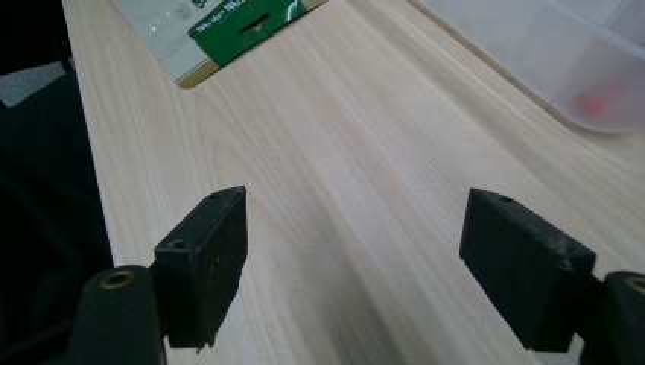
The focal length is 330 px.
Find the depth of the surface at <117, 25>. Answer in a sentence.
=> I'd estimate 25.6 centimetres.
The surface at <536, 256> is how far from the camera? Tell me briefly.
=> Estimated at 6.9 centimetres.
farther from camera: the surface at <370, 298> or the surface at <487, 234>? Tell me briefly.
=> the surface at <370, 298>
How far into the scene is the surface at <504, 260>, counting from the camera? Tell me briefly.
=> Close to 8.0 centimetres.
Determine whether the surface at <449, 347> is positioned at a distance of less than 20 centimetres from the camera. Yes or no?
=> yes
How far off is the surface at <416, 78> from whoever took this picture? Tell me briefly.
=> 18.5 centimetres or so.
